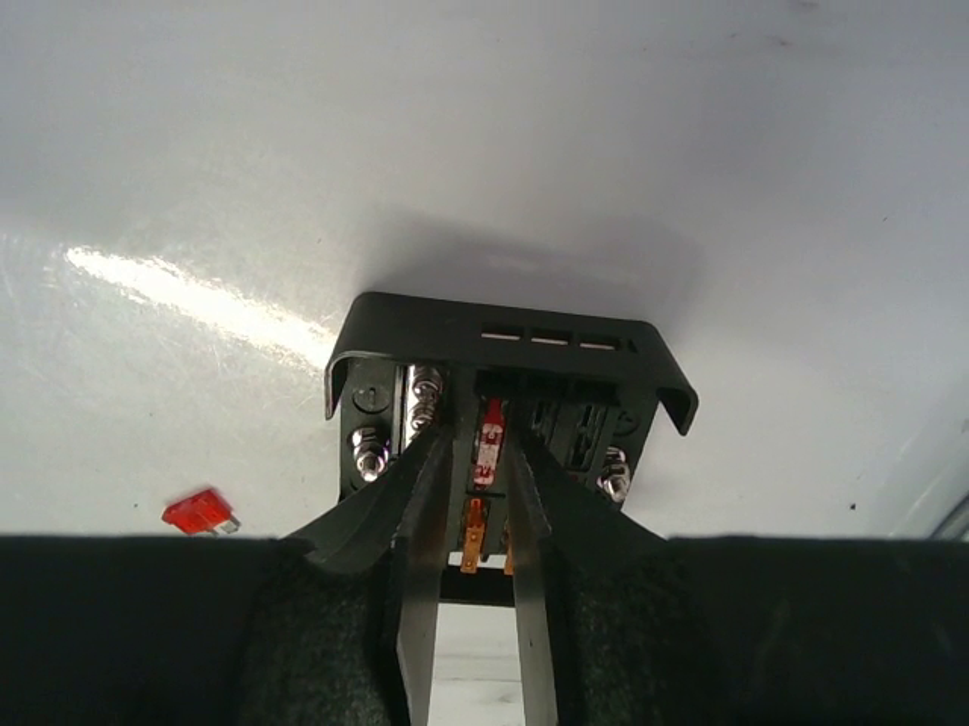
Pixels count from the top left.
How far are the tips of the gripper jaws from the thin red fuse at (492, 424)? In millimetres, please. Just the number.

8

